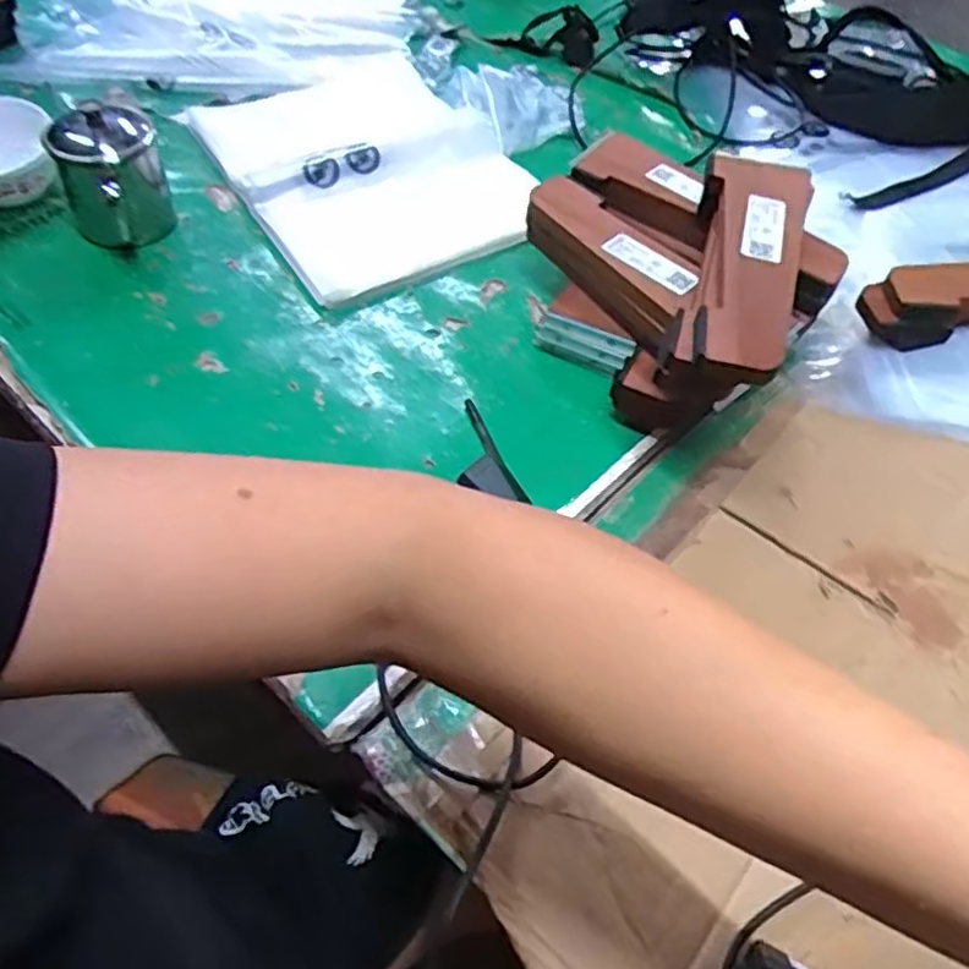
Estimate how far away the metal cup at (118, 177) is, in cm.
68.2
